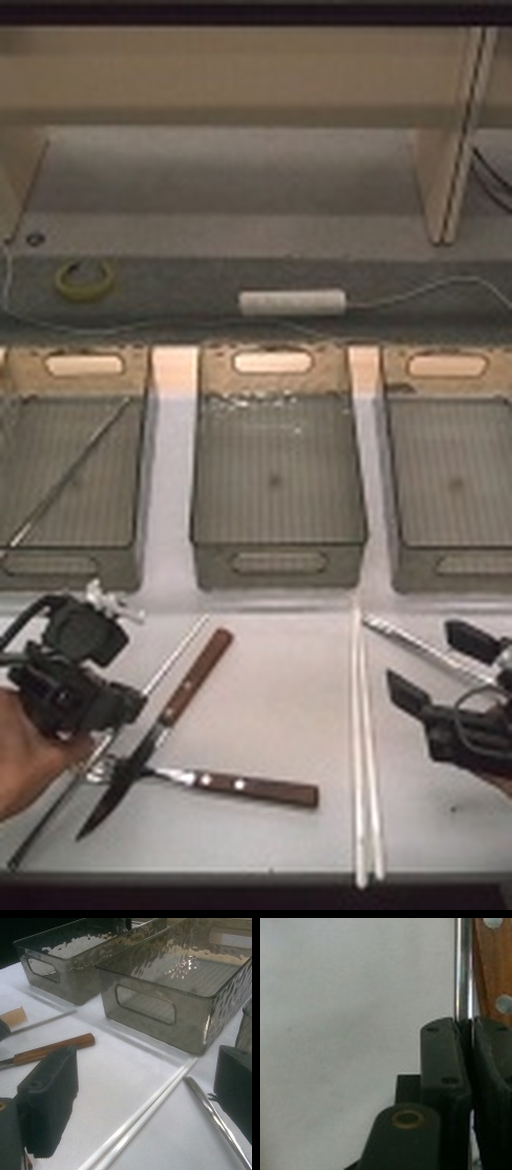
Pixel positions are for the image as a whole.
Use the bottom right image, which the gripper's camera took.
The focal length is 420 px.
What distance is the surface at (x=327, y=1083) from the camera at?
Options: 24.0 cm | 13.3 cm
13.3 cm
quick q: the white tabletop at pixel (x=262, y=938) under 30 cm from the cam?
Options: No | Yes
Yes
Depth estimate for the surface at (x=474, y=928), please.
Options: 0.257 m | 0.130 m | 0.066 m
0.130 m
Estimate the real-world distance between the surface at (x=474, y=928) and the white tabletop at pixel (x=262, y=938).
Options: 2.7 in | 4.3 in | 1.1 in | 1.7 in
2.7 in
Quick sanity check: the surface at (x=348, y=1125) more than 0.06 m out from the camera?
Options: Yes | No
Yes
